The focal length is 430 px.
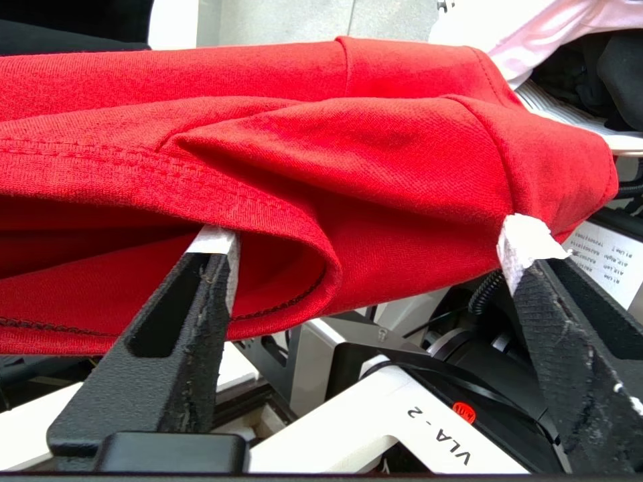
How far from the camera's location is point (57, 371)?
414 millimetres

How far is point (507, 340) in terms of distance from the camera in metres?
0.55

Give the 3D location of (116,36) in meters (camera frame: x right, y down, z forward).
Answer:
(-0.254, -0.254, 0.541)

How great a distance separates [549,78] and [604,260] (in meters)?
0.19

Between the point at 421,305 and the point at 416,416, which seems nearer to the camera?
the point at 416,416

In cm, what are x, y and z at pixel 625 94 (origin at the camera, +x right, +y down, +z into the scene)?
(24.9, -12.0, 34.1)

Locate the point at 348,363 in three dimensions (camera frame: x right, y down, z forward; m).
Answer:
(0.027, 0.120, 0.423)

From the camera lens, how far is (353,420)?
1.104 ft

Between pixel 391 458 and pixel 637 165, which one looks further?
pixel 637 165

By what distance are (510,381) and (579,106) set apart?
0.28 m

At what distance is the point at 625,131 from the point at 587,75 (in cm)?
6.3

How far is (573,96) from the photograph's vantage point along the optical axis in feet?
1.33

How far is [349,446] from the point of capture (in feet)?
1.05

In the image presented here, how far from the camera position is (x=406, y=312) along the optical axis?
617 millimetres

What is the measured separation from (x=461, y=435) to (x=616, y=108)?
1.050 feet

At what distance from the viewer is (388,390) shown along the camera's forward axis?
367mm

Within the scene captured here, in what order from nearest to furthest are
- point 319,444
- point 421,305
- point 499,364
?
point 319,444
point 499,364
point 421,305

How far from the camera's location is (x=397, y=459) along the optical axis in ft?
1.14

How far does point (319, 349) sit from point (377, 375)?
0.08 m

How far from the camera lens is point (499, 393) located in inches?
15.10

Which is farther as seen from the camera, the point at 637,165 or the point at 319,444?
the point at 637,165

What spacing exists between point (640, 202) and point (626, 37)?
273 mm

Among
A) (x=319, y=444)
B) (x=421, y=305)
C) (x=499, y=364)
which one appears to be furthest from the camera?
(x=421, y=305)
